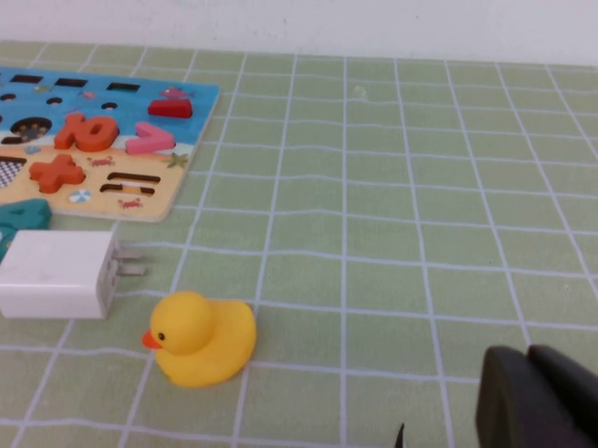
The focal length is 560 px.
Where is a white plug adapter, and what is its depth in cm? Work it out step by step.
Position in the image: (57, 273)
Edges: (72, 231), (72, 318)
Apparent size = 318 - 231 = 87 px
True size ≈ 5.0 cm
Depth = focal length * true size / apparent size = 560 * 5.0 / 87 = 32.2 cm
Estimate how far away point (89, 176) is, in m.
0.394
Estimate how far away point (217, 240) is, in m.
0.362
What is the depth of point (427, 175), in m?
0.425
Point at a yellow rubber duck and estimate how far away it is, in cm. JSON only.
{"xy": [198, 339], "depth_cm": 26.5}
